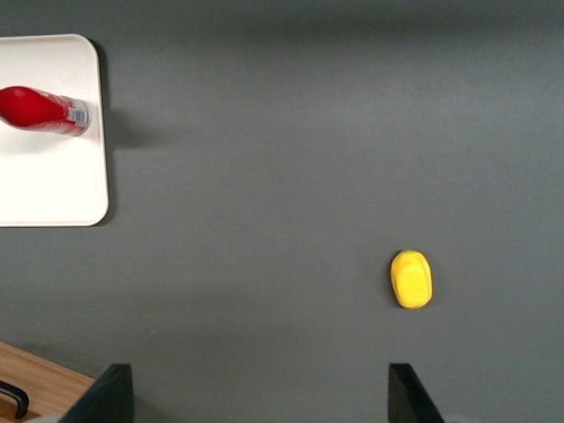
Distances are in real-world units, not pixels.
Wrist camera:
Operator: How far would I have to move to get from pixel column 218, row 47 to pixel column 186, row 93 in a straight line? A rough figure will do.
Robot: 74 millimetres
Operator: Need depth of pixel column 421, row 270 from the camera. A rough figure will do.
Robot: 563 millimetres
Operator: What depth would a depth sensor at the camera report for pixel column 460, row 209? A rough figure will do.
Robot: 589 millimetres
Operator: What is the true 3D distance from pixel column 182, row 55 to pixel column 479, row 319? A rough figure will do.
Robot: 551 millimetres
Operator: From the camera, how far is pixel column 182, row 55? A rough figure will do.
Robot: 595 millimetres
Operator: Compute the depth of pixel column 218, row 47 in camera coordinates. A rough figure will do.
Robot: 590 millimetres
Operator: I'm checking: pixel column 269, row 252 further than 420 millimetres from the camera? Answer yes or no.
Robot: Yes
